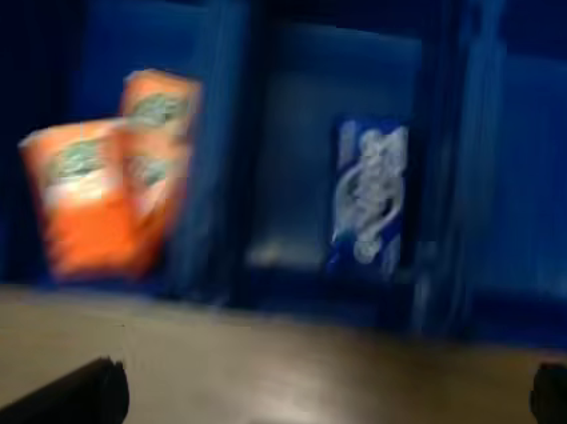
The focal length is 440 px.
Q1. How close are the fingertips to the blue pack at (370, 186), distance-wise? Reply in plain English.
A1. Distance from the fingertips to the blue pack at (370, 186): 127 mm.

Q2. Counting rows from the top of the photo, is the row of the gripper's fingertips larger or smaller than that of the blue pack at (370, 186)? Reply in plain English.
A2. The row number is larger for the gripper's fingertips.

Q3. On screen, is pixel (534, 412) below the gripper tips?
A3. Yes.

